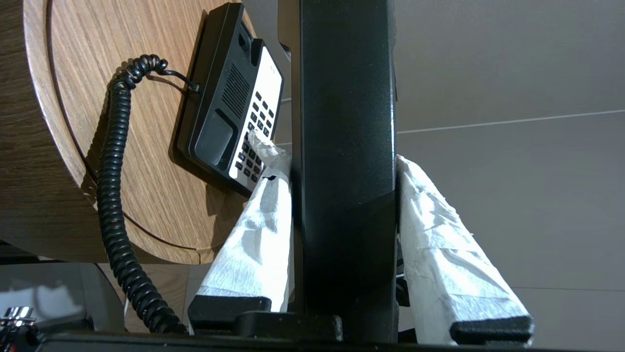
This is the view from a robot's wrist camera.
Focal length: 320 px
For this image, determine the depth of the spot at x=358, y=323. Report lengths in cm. 9.6
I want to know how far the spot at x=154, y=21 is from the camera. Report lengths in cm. 32.3
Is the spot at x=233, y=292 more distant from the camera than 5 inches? no
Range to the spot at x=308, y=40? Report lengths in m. 0.096
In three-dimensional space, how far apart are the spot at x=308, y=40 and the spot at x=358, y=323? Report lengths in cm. 8.6
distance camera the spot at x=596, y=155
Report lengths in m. 0.898
